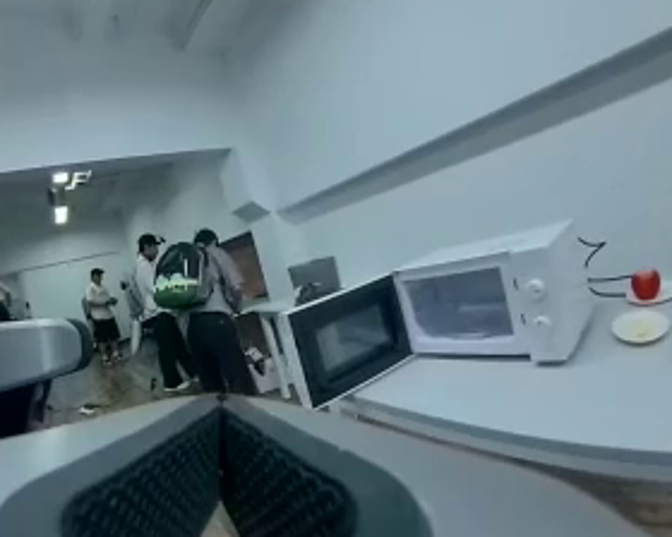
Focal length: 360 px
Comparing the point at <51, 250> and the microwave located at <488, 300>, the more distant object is the point at <51, 250>.
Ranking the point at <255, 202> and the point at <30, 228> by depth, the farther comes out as the point at <30, 228>.
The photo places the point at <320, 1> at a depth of 7 feet.
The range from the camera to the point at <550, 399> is 2 feet.
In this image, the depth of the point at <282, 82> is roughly 8 feet.
